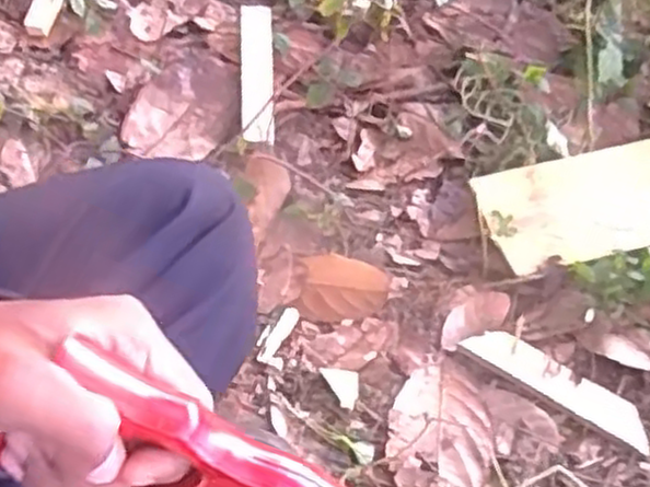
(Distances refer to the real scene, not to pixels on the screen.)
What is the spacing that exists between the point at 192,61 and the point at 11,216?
424 mm

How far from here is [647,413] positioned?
2.216 ft

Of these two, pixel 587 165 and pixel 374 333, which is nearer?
pixel 374 333

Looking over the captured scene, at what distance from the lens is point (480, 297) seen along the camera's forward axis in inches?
29.05

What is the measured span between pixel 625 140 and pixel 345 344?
0.364 metres

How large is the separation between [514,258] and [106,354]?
54.7cm

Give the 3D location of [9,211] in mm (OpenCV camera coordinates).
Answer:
(-190, -19, 483)

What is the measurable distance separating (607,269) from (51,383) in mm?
572

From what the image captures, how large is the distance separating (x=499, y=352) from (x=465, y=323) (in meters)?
0.042

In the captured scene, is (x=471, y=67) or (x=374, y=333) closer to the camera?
(x=374, y=333)

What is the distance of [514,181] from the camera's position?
0.796 metres

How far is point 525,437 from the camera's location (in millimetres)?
653

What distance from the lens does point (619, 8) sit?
0.885 metres

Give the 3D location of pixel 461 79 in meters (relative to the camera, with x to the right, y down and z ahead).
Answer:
(0.138, -0.167, 0.851)

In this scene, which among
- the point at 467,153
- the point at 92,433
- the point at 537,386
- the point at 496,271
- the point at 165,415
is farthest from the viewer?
the point at 467,153

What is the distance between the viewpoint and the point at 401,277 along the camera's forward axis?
751 millimetres

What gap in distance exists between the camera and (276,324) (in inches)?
27.88

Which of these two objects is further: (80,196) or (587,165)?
(587,165)

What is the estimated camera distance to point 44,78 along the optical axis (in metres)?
0.846

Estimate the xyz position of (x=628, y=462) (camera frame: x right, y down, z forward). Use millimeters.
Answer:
(234, 169, 644)

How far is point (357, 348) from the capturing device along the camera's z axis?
699 mm

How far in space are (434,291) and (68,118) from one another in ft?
1.309

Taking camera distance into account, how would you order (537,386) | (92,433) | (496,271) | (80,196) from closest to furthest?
1. (92,433)
2. (80,196)
3. (537,386)
4. (496,271)
